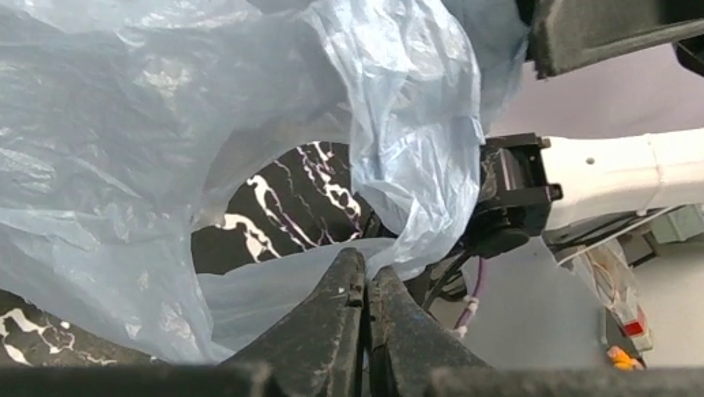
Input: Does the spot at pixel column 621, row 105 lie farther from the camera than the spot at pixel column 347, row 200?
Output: yes
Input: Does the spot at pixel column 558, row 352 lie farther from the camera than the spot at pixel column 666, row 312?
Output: no
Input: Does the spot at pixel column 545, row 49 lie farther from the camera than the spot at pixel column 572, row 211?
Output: no
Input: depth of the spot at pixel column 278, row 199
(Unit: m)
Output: approx. 0.457 m
